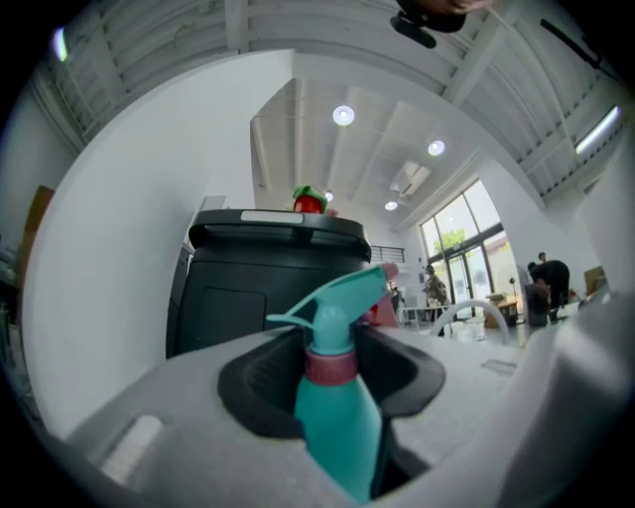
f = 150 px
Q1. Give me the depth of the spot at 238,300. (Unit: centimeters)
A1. 28.9 centimeters.

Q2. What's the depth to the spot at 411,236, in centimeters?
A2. 618.8 centimeters.

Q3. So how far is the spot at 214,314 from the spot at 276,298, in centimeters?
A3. 14.3 centimeters.

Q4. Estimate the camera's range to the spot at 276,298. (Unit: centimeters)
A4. 30.3 centimeters.

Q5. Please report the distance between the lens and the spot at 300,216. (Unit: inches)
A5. 12.1 inches.

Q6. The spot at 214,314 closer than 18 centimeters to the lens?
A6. No.

